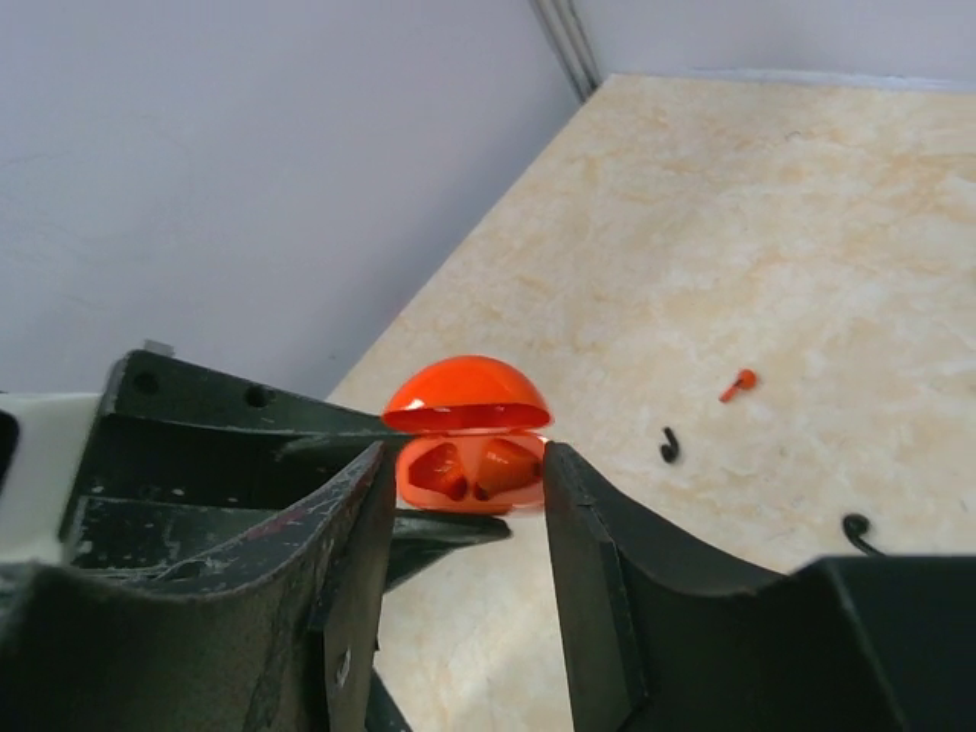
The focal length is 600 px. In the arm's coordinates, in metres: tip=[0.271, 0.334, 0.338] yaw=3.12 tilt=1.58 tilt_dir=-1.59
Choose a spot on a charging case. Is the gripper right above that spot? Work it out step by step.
Charging case: at (468, 484)
Spot straight below the gripper: (488, 466)
Error right in the picture ≈ -0.007 m
Error up in the picture ≈ -0.001 m
Picture right, in the arm's axes = (cos(yaw), sin(yaw)) = (cos(3.12), sin(3.12)) = (-1.000, 0.022)
Picture up, in the arm's axes = (-sin(yaw), cos(yaw)) = (-0.022, -1.000)
Move = error right × picture right + error up × picture up = -0.007 × (-1.000, 0.022) + (-0.001) × (-0.022, -1.000) = (0.007, 0.001) m
New position = tip + move = (0.271, 0.334) + (0.007, 0.001) = (0.278, 0.335) m
Distance to move = √(0.007² + 0.001²) = 0.007 m
Lined up (within 0.02 m)? 0.007 < 0.02, so yes
